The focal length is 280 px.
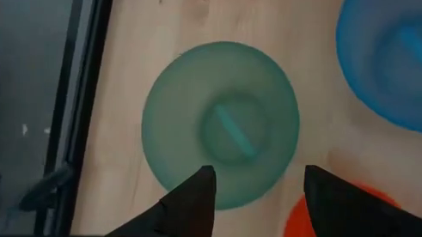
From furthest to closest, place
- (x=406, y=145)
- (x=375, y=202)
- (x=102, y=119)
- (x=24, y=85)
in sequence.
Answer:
(x=24, y=85), (x=102, y=119), (x=406, y=145), (x=375, y=202)

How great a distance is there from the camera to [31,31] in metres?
1.71

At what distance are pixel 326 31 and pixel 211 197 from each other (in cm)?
28.8

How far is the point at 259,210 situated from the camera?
12.30 inches

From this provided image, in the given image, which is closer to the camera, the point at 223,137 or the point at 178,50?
the point at 223,137

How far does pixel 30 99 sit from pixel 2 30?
53.0cm

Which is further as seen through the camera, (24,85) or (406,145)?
(24,85)

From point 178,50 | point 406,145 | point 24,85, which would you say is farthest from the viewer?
point 24,85

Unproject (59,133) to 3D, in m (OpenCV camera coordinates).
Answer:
(-0.776, 0.080, 1.509)

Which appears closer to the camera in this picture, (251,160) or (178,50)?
(251,160)

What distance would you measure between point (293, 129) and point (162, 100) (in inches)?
6.32

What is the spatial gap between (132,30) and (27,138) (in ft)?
4.85

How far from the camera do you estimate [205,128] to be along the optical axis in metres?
0.35

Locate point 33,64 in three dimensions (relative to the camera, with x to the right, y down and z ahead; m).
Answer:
(-0.991, -0.298, 1.665)

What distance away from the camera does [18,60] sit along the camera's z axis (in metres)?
1.72

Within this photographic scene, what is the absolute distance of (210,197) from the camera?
0.09 metres

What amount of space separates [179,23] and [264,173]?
234mm

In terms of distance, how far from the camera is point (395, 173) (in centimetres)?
26.2

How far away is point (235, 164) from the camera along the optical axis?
32.8cm

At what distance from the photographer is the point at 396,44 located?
10.95 inches

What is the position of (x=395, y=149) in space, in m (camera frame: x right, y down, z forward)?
(0.189, 0.031, 0.265)

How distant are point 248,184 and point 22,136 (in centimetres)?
169.5

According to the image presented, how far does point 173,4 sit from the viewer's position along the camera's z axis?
40.2cm
